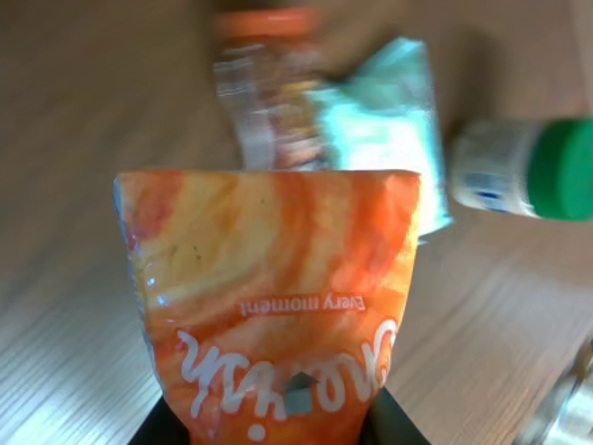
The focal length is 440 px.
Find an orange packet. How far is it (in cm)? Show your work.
Position in the image: (272, 252)
Opposite edges: (145, 328), (397, 328)
Apparent size = 397 - 145 = 252 px
Real size: about 4.0 cm
Distance from the camera = focal length * real size / apparent size = 440 * 4.0 / 252 = 7.0 cm
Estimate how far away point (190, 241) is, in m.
0.067
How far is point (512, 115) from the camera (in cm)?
36.1
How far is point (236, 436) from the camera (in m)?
0.066
